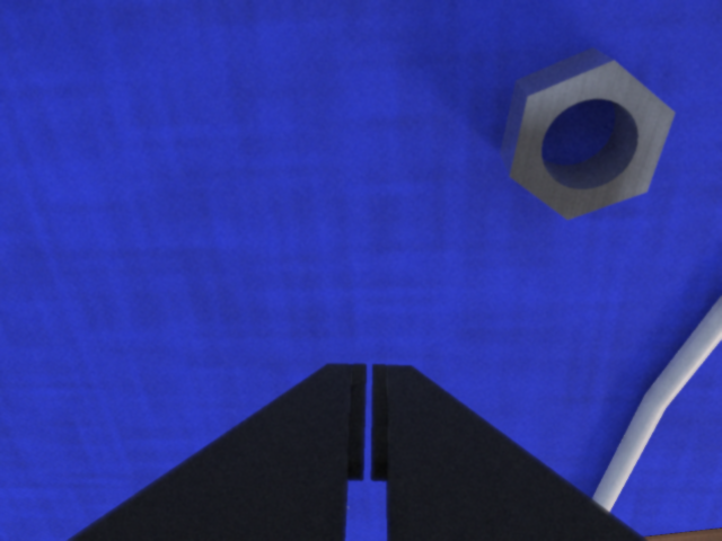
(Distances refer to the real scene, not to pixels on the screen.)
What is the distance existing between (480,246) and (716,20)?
61 millimetres

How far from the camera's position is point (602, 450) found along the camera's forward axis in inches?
6.29

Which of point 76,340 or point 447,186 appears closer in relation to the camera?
point 447,186

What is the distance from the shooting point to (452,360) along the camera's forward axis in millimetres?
148

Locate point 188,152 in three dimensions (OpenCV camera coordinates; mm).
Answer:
(-37, -25, 126)

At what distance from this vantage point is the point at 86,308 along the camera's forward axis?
149mm

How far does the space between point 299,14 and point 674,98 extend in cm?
7.4

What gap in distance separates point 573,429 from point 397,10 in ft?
0.375

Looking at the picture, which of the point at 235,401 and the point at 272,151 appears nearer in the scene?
the point at 272,151

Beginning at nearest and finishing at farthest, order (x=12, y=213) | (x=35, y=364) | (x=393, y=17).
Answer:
1. (x=393, y=17)
2. (x=12, y=213)
3. (x=35, y=364)

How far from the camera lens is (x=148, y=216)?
0.135m

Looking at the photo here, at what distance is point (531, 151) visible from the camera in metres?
0.107

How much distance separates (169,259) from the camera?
0.140 meters

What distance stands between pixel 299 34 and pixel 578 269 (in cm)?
7.9

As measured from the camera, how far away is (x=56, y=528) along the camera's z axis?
7.65 inches

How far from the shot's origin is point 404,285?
139 millimetres

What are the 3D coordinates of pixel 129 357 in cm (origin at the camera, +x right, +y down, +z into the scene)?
(-6.2, 2.3, 15.6)
